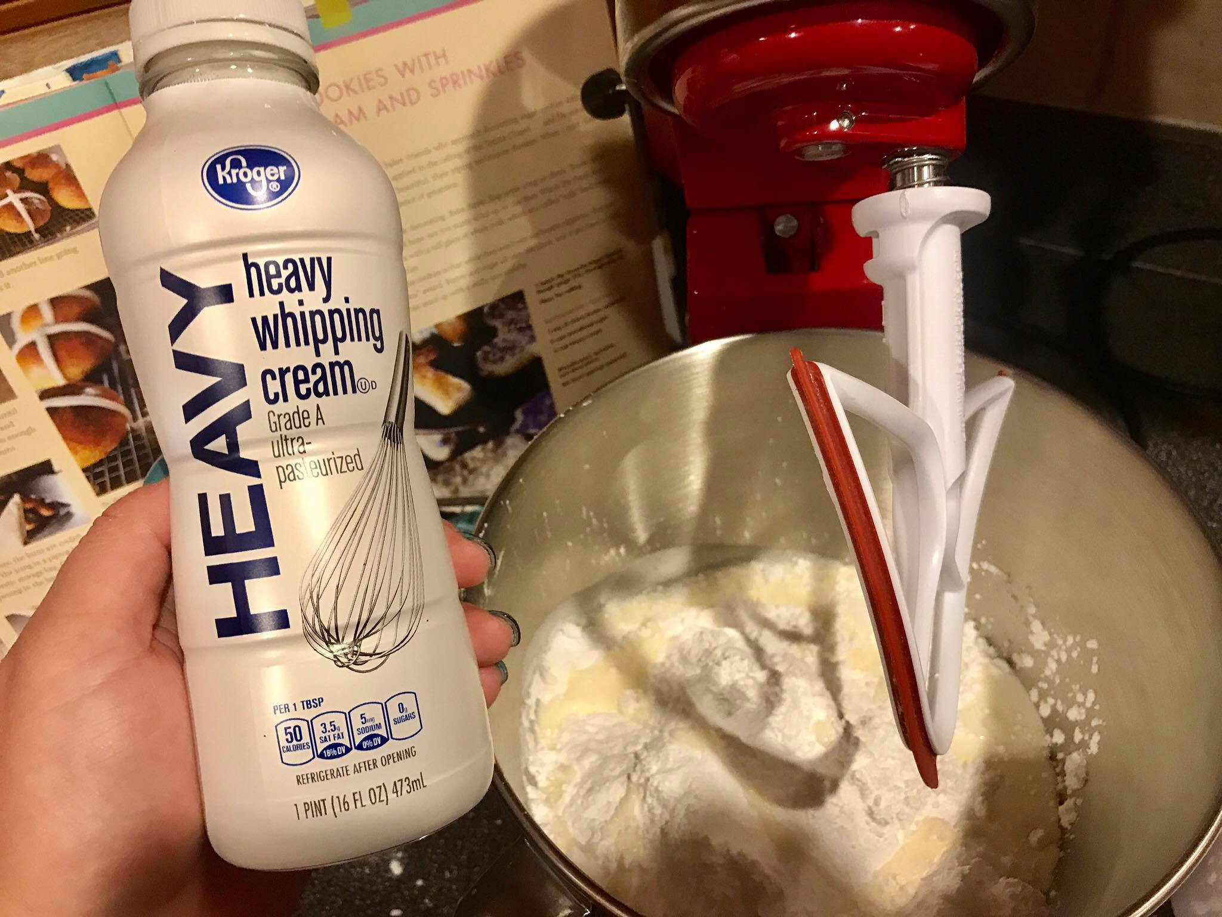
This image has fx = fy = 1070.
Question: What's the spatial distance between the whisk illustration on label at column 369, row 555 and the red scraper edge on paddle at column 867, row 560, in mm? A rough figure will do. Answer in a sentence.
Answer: They're about 128 mm apart.

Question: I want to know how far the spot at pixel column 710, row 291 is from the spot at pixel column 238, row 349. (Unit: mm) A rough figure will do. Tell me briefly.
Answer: ~178 mm

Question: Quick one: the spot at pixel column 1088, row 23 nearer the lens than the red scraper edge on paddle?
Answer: No.

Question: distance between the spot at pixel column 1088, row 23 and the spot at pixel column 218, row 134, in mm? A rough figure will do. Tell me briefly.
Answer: Best guess: 308 mm.

